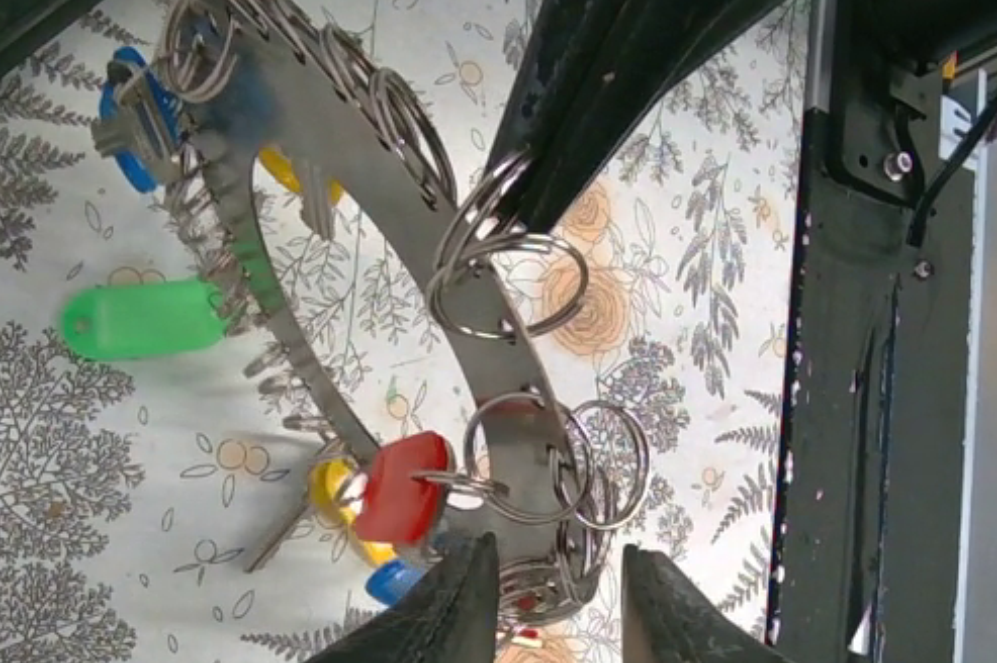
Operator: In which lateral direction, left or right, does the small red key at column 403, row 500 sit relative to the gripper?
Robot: left
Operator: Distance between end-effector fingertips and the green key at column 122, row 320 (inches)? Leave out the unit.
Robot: 7.1
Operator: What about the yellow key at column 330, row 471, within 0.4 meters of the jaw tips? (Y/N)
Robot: Y
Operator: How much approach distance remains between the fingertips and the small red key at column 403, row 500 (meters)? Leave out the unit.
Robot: 0.017
